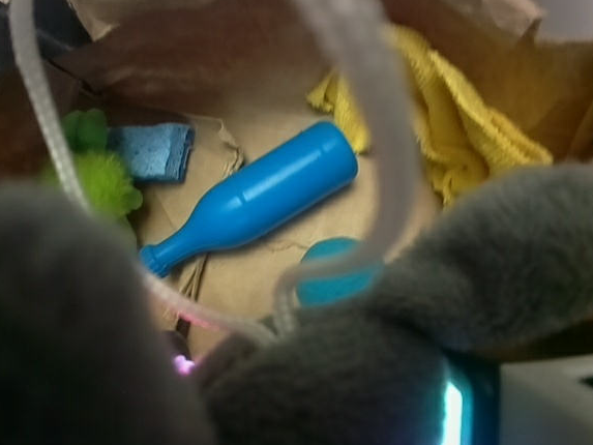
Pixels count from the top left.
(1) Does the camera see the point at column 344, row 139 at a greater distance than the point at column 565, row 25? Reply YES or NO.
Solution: NO
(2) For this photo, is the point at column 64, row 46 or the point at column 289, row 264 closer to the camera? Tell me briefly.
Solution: Closer: the point at column 64, row 46
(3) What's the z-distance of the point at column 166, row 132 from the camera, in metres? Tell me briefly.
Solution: About 0.172 m.
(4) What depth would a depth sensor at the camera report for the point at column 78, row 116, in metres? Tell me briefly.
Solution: Somewhere near 0.149 m.
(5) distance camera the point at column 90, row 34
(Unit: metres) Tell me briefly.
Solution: Roughly 0.104 m.
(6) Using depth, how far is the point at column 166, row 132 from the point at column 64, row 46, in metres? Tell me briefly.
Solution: Best guess: 0.074 m.
